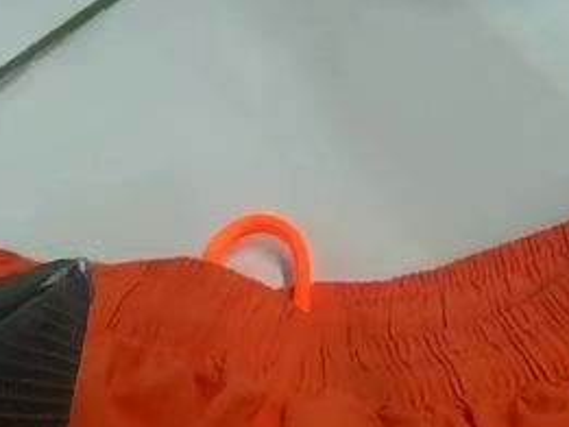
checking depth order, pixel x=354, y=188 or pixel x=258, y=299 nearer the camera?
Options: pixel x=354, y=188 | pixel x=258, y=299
pixel x=258, y=299
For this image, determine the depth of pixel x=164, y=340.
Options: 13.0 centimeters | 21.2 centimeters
21.2 centimeters
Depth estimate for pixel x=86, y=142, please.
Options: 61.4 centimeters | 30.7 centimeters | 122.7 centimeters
30.7 centimeters
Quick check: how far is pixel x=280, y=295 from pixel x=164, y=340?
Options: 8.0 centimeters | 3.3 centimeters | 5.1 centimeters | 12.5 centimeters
3.3 centimeters
